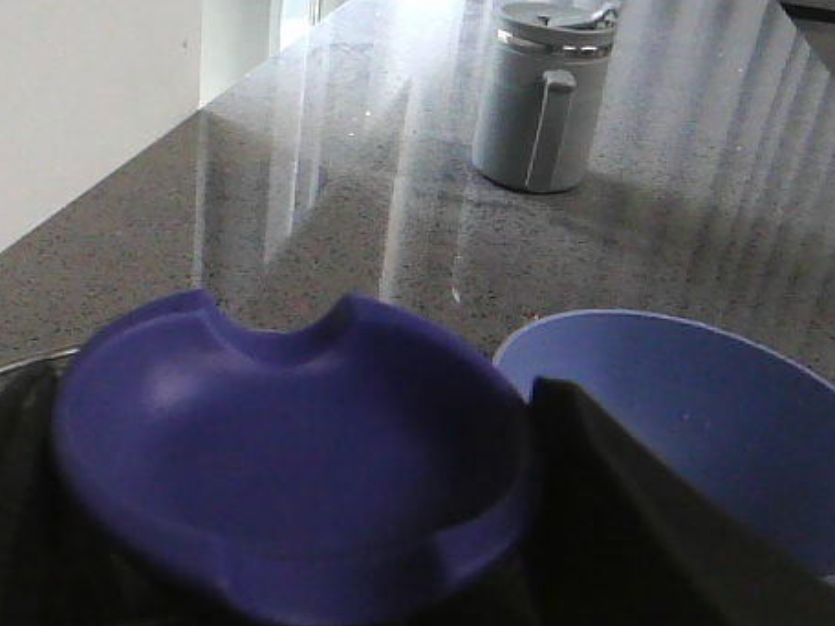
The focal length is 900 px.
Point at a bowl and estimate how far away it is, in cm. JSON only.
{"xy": [326, 474], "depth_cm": 10.2}
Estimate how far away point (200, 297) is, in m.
0.119
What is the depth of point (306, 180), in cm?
64.8
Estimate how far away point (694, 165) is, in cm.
74.1
